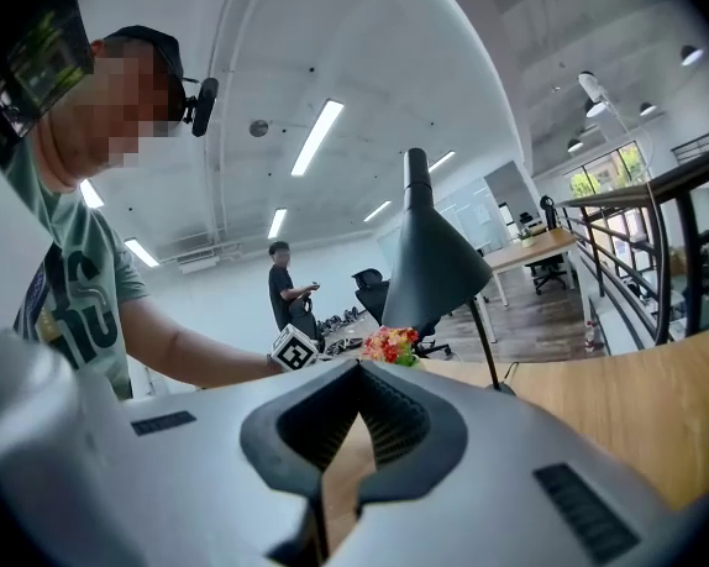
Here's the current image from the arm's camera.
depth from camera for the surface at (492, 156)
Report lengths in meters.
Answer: about 3.342 m
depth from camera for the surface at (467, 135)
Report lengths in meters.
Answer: about 3.570 m
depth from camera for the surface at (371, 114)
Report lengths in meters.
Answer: about 2.549 m
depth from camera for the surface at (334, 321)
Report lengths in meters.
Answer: about 5.576 m
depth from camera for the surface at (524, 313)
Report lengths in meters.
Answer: about 1.698 m
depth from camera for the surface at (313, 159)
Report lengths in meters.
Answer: about 3.238 m
